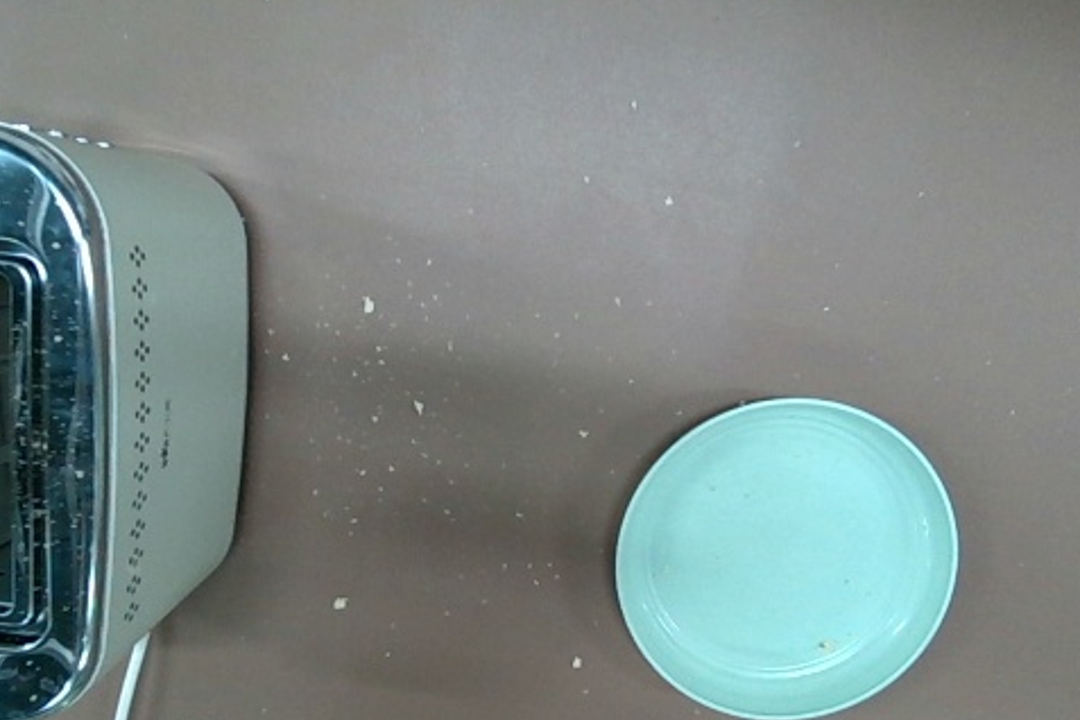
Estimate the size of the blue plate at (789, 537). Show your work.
Actual size ≈ 20.0 cm
Edge pixels: (633, 635), (939, 483)
Size in pixels = √((939 - 633)² + (635 - 483)²) = 342 px
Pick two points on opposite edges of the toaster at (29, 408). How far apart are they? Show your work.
Actual size ≈ 23.8 cm
Edge pixels: (29, 125), (29, 718)
Size in pixels = 718 - 125 = 593 px
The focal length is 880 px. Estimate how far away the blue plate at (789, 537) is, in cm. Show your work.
Distance from the camera = focal length · actual size / size in pixels = 880 · 20.0 / 342 = 51.5 cm
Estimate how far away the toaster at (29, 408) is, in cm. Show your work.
Distance from the camera = focal length · actual size / size in pixels = 880 · 23.8 / 593 = 35.3 cm
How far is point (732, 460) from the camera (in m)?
0.516
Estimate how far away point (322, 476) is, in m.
0.528
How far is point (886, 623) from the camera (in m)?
0.532
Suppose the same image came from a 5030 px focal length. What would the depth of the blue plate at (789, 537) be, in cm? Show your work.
Distance from the camera = focal length · actual size / size in pixels = 5030 · 20.0 / 342 = 294.2 cm
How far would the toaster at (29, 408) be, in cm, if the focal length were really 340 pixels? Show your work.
Distance from the camera = focal length · actual size / size in pixels = 340 · 23.8 / 593 = 13.6 cm
